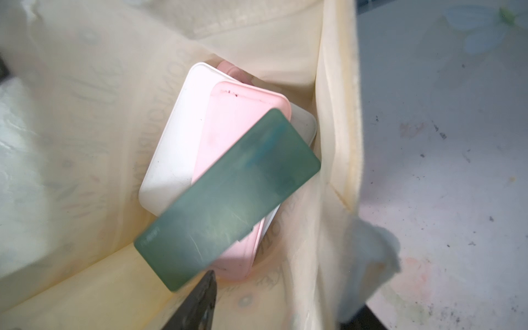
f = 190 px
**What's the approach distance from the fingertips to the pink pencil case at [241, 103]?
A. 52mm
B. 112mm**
B. 112mm

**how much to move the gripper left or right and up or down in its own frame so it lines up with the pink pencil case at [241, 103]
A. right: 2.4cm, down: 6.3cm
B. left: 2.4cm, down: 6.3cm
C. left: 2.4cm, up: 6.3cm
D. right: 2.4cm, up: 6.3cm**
C. left: 2.4cm, up: 6.3cm

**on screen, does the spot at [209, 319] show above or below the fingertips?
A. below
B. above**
A. below

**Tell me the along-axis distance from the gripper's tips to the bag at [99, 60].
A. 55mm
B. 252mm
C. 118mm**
C. 118mm

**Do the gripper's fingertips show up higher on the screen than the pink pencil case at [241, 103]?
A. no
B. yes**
A. no

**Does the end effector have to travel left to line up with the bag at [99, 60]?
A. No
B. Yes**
B. Yes

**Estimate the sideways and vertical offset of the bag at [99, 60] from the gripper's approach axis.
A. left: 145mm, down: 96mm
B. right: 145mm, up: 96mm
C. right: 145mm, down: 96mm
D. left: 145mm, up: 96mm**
D. left: 145mm, up: 96mm

